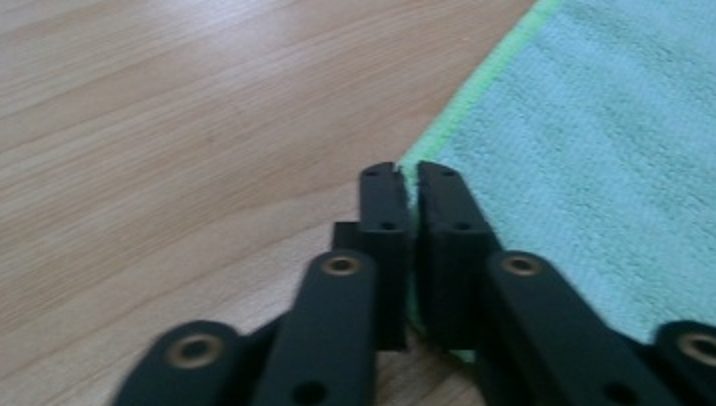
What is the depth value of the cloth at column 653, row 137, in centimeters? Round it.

The depth is 12 centimeters.

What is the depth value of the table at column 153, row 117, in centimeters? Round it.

The depth is 13 centimeters.

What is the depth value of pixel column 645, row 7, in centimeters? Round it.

The depth is 16 centimeters.

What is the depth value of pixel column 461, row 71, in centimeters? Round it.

The depth is 14 centimeters.

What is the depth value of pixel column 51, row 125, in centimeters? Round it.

The depth is 13 centimeters.

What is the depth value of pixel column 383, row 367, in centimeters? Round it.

The depth is 10 centimeters.

